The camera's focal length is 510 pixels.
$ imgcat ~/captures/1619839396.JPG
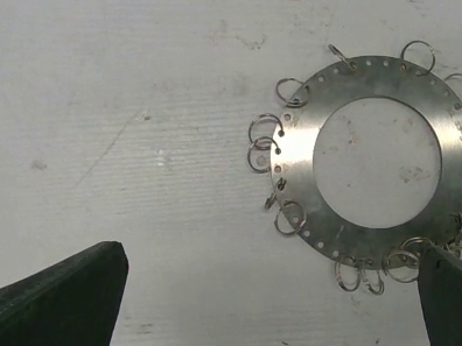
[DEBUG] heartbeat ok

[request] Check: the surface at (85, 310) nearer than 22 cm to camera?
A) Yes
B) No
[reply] A)
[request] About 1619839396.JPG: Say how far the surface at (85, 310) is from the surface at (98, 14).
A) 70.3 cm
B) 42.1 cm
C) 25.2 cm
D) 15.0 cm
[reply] C)
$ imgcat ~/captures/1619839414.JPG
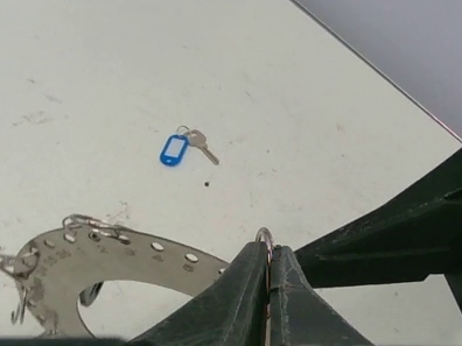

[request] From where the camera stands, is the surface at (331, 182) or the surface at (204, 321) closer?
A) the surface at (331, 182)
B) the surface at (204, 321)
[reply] B)
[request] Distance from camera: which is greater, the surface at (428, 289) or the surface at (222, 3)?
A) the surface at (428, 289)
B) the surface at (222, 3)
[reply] B)
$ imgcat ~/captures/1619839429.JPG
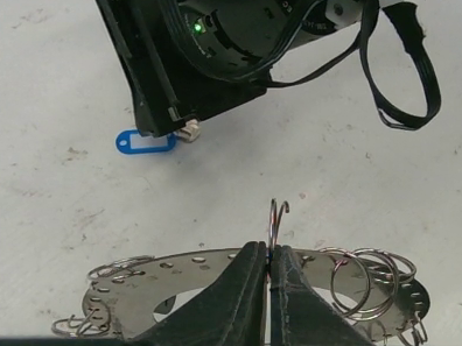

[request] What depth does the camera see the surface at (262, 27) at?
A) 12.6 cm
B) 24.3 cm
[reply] B)
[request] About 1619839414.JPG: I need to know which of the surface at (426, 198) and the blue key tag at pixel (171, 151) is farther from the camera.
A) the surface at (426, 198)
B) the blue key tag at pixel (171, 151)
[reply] B)
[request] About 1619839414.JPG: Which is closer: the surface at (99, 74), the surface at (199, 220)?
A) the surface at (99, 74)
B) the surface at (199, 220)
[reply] B)
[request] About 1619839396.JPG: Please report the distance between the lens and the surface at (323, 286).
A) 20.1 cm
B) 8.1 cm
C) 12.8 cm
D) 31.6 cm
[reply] D)
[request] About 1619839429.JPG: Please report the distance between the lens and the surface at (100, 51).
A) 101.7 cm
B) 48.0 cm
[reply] B)
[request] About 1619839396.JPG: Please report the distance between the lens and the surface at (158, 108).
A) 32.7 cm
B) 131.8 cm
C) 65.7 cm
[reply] A)
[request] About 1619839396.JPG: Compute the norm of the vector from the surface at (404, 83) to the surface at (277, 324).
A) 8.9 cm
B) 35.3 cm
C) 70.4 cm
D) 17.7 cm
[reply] D)
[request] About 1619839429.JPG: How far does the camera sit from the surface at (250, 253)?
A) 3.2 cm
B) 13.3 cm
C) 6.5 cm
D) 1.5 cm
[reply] B)
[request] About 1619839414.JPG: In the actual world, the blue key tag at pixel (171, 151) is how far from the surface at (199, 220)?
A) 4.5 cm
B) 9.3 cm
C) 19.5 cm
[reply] B)
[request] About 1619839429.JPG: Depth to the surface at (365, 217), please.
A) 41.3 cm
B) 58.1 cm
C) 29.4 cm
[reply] A)
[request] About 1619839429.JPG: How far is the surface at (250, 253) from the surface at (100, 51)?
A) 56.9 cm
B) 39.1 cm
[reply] B)
